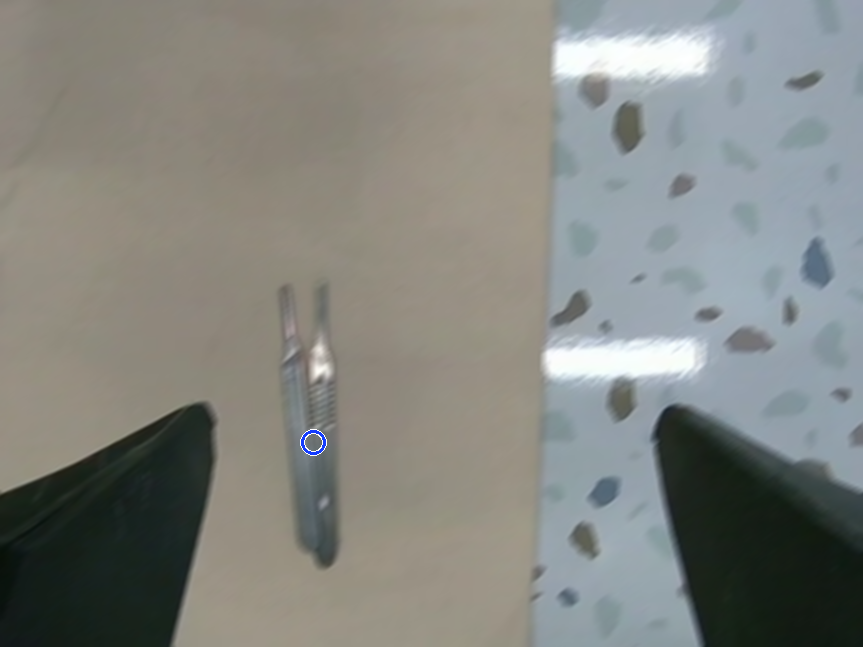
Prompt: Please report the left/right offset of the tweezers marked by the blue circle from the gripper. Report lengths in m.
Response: 0.057 m left

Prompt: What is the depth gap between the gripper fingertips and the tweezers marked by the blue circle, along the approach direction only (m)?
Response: about 0.106 m

